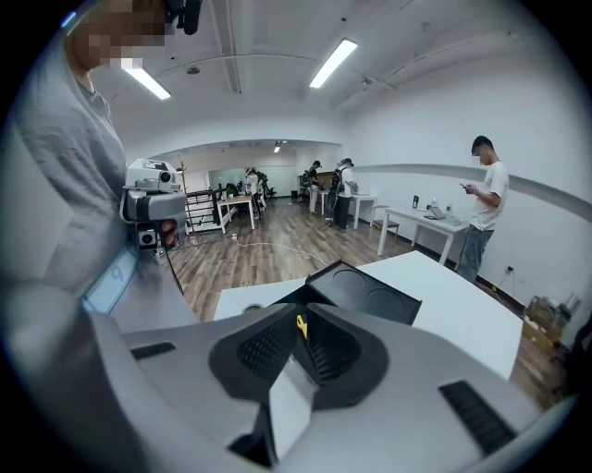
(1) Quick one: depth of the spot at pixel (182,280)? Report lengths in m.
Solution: 1.425 meters
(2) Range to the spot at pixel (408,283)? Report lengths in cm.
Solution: 39.4 centimeters
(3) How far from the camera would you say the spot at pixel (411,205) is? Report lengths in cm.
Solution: 198.3 centimeters
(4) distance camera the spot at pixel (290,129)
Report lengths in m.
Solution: 2.682 meters
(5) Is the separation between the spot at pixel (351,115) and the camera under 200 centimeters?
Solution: No
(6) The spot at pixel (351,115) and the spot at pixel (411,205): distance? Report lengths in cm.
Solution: 259.2 centimeters
